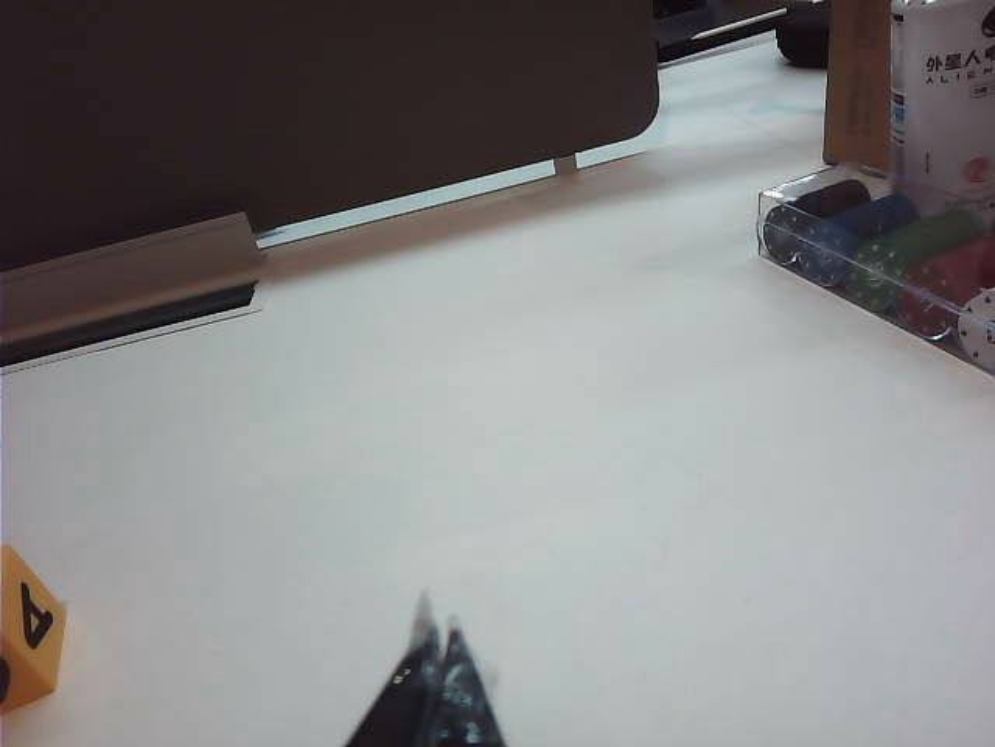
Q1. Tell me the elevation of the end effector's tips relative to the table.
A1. about 16.6cm

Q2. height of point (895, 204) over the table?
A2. about 3.8cm

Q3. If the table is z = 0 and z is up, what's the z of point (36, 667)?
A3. about 1.7cm

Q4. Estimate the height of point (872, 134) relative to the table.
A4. about 3.4cm

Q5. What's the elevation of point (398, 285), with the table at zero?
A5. about 0.0cm

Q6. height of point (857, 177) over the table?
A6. about 4.1cm

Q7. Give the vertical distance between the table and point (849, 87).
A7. about 6.7cm

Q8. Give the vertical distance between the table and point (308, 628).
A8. about 0.0cm

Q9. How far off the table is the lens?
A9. about 24.6cm

